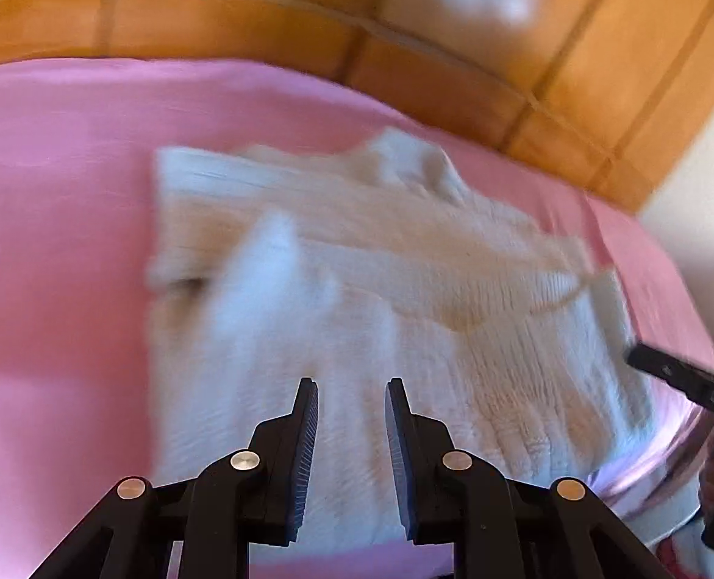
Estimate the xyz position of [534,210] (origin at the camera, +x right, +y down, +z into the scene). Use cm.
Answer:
(27.3, -12.2, 52.5)

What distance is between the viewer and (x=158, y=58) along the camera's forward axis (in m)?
0.417

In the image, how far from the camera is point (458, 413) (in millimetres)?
200

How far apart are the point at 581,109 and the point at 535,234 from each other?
516 mm

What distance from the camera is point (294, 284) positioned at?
210 millimetres

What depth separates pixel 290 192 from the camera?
11.25 inches

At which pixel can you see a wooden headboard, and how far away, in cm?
(293, 25), 44.6 cm

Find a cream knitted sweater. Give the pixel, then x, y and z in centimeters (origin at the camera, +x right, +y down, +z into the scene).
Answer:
(413, 280), at (4.0, -0.7, 26.7)

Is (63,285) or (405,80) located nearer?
(63,285)

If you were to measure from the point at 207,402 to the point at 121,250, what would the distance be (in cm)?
12.8

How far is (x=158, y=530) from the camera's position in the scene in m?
0.059

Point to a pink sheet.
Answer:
[17, 268]

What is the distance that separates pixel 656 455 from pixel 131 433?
54.9 cm

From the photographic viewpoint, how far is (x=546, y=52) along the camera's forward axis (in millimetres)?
543

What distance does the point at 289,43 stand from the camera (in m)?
0.466

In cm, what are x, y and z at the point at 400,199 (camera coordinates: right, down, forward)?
(4.0, -8.1, 33.1)

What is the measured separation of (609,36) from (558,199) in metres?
0.402

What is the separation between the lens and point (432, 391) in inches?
8.05

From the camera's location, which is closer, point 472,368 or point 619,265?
point 472,368

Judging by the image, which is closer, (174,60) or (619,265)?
(174,60)
